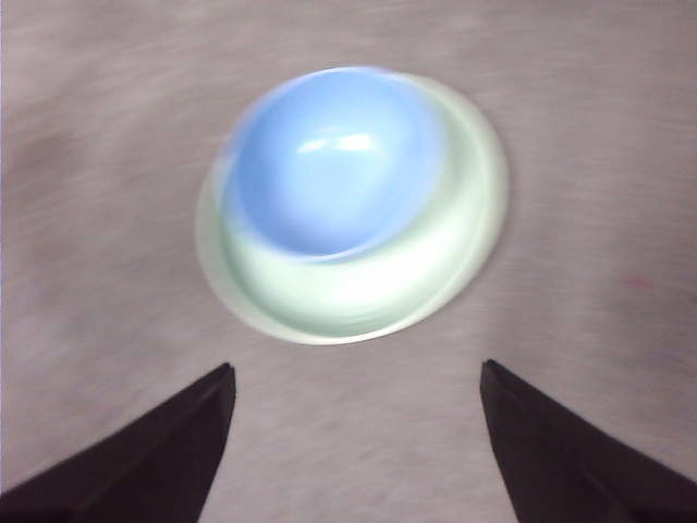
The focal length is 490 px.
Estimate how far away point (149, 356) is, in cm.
34.1
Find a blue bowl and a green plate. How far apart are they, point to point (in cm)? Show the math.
Blue bowl: at (331, 161), depth ≈ 37.1 cm
Green plate: at (361, 289), depth ≈ 32.9 cm
Gap across the image ≈ 9.7 cm
Depth gap = 37.1 - 32.9 = 4.2 cm
Straight-line distance = √(gap across the image² + depth gap²) = √(9.7² + 4.2²) = 10.6 cm
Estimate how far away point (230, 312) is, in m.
0.343
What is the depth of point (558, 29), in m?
0.378
